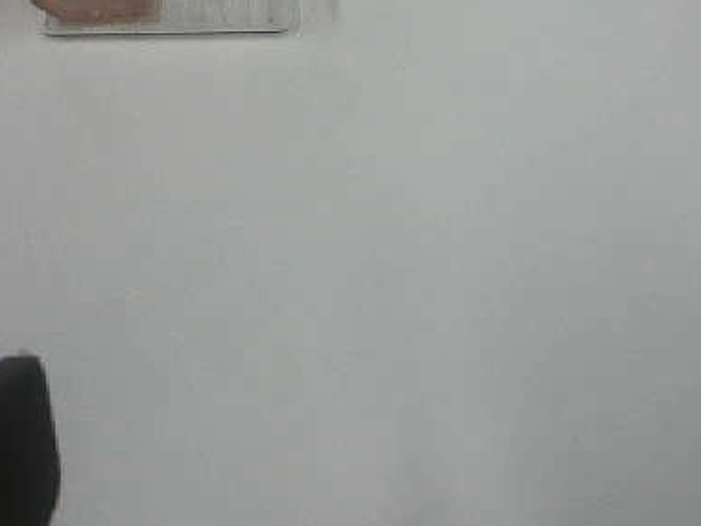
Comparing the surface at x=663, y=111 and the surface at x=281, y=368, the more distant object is the surface at x=663, y=111.
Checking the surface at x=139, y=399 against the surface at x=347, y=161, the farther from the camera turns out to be the surface at x=347, y=161.
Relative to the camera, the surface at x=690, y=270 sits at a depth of 38.1 centimeters.
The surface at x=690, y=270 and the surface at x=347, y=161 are 15.3 centimeters apart.
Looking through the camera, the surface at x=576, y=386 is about 35.6 centimeters away.
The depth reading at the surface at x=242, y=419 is 34.9 centimeters.
